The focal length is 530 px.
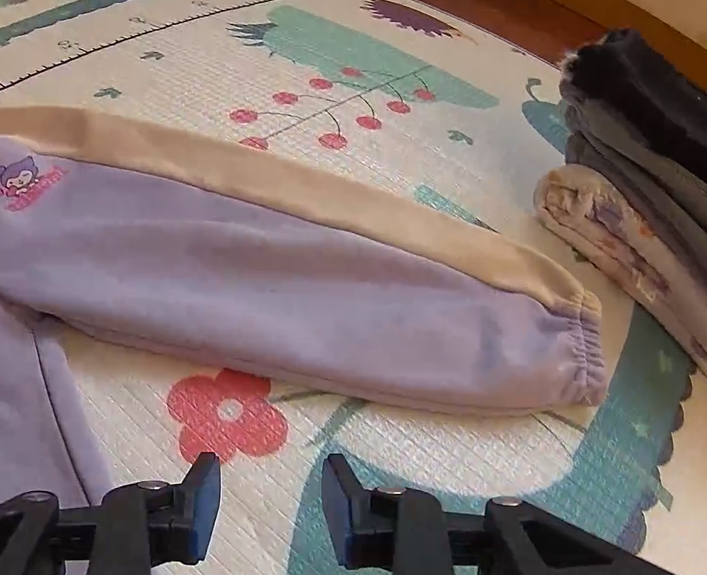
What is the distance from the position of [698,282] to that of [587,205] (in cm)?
10.3

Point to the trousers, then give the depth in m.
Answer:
[206,267], 0.294 m

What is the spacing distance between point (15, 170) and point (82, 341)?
0.158 metres

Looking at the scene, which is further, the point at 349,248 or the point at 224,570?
the point at 349,248

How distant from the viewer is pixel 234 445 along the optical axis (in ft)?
0.771

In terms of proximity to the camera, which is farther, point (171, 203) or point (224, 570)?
point (171, 203)

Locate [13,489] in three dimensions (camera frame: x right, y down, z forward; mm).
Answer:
(-149, 89, 187)

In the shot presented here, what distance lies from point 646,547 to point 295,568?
0.198m

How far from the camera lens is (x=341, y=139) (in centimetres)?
43.2

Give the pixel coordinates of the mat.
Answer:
(420, 480)

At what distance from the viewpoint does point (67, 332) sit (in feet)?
0.831

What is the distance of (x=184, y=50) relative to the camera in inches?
20.04

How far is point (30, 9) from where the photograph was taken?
0.576 m

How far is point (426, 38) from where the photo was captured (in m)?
0.661

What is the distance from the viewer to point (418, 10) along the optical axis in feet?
2.475

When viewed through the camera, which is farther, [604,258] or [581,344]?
[604,258]

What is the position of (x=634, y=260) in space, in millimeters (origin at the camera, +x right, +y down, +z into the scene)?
(217, -25, 367)

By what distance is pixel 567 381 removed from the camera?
0.926 ft

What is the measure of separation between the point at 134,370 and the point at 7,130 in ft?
0.823
